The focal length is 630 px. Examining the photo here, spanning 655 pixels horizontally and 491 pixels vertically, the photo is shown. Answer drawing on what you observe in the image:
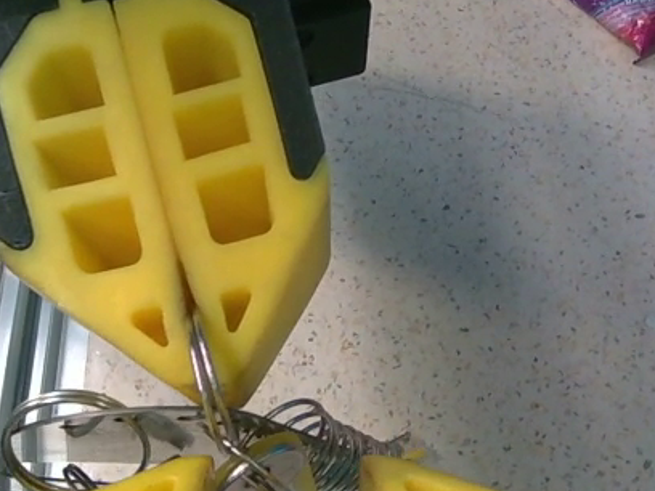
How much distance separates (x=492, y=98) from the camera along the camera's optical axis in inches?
15.66

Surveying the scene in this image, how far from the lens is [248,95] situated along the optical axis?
93 millimetres

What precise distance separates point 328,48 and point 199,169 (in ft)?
0.224

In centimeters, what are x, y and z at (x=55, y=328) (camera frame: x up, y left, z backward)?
(-4.2, 13.7, -30.7)

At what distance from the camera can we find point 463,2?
44.4 centimetres

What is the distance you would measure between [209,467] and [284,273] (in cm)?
2.9

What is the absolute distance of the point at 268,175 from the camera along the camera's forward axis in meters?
0.093

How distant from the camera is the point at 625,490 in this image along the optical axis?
0.918 ft

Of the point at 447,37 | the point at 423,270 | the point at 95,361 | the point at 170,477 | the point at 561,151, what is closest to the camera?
the point at 170,477

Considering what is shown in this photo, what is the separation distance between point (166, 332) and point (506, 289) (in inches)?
10.32

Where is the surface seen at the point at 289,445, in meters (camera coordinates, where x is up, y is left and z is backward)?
(-0.034, 0.007, -0.106)

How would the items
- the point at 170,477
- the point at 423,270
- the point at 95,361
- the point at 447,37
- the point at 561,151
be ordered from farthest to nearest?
the point at 447,37
the point at 561,151
the point at 423,270
the point at 95,361
the point at 170,477

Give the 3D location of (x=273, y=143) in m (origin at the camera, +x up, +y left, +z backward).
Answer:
(0.015, 0.008, -0.093)

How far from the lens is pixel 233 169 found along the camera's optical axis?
0.092m

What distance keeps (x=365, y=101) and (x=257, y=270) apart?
1.036ft

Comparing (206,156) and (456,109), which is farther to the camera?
(456,109)

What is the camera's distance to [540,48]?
1.386 feet

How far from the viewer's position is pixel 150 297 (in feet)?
0.296

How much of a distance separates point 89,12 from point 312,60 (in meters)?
0.065

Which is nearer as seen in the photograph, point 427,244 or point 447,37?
point 427,244

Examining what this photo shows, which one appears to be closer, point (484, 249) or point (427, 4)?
point (484, 249)

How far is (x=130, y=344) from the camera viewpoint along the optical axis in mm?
90
